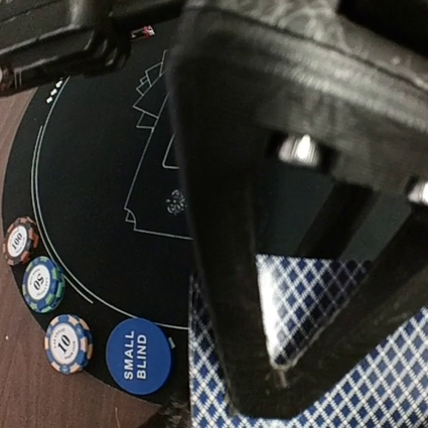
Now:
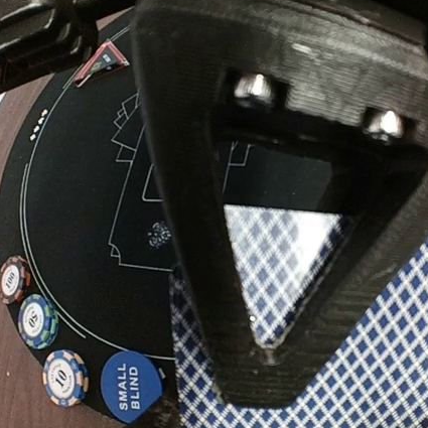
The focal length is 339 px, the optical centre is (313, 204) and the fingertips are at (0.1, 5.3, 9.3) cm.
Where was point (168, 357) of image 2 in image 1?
[179, 326]
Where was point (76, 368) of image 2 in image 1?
[80, 333]
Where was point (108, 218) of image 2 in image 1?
[125, 182]
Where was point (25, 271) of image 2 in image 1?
[33, 232]
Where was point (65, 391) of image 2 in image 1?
[68, 357]
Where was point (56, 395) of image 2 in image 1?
[58, 360]
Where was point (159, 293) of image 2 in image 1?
[174, 262]
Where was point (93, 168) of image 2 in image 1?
[112, 133]
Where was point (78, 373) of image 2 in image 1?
[82, 338]
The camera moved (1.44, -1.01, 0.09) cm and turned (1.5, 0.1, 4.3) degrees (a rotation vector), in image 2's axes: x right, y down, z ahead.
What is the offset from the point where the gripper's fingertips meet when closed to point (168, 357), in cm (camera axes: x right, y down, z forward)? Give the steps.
In image 1: (179, 326)
Lens distortion: too large to triangulate
Depth by eye ≈ 18.2 cm
Right of the camera ≈ -8.9 cm
Down from the camera ≈ 9.4 cm
Offset = (right, down, depth) - fingertips = (-8.9, 9.4, 18.2) - (0.1, 5.3, 9.3) = (-9.0, 4.1, 8.9) cm
Is that point where the fingertips would close? no
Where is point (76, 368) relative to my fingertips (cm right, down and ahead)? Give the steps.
In image 1: (80, 333)
Lens distortion: too large to triangulate
Depth by eye ≈ 17.0 cm
Right of the camera ≈ -15.8 cm
Down from the camera ≈ 10.9 cm
Offset = (right, down, depth) - fingertips = (-15.8, 10.9, 17.0) - (0.1, 5.3, 9.3) = (-15.9, 5.6, 7.7) cm
Is that point where the fingertips would close? no
